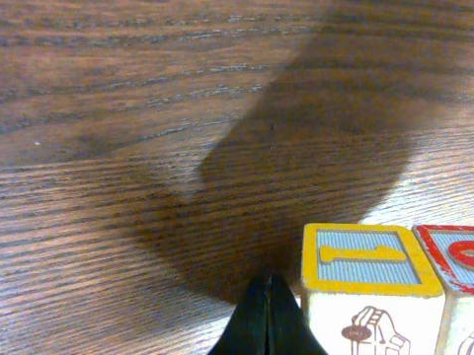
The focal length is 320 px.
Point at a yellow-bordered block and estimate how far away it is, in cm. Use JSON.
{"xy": [372, 286], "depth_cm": 6.9}
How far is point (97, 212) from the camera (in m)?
0.071
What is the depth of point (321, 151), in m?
0.094
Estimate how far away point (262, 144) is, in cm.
8.5
